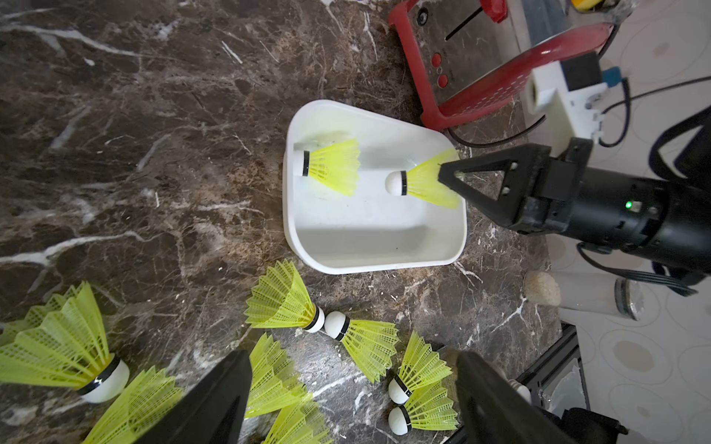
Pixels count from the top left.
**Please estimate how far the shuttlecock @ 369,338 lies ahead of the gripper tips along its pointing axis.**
~12.9 cm

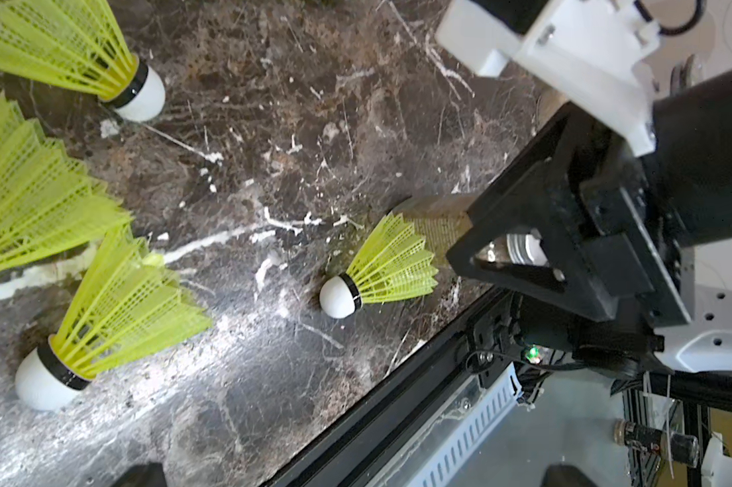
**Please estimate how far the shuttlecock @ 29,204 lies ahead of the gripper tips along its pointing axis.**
~8.7 cm

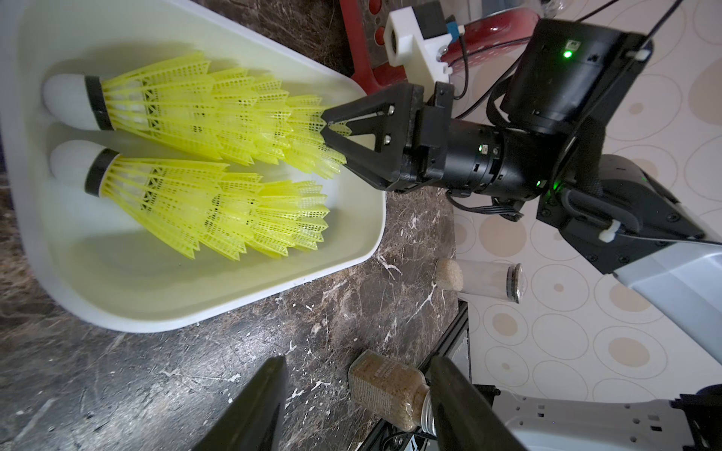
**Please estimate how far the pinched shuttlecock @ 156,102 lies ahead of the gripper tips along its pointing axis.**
~9.7 cm

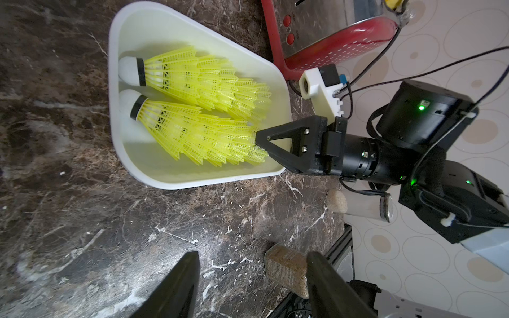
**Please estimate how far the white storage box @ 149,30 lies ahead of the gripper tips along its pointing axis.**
~15.0 cm

